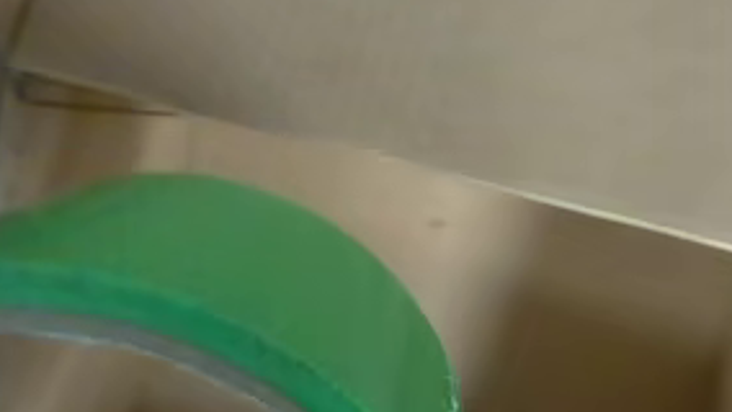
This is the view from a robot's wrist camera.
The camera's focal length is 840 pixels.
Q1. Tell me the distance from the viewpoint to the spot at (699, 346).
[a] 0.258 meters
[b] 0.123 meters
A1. [a] 0.258 meters

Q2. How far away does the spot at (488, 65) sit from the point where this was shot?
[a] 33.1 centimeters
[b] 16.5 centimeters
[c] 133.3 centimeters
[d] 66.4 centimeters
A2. [b] 16.5 centimeters

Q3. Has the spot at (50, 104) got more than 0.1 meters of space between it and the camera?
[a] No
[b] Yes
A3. [b] Yes

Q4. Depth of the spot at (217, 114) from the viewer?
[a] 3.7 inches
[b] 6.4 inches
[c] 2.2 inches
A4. [b] 6.4 inches

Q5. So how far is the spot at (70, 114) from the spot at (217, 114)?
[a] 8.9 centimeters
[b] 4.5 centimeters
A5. [b] 4.5 centimeters

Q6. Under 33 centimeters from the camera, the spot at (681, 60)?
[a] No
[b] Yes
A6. [b] Yes

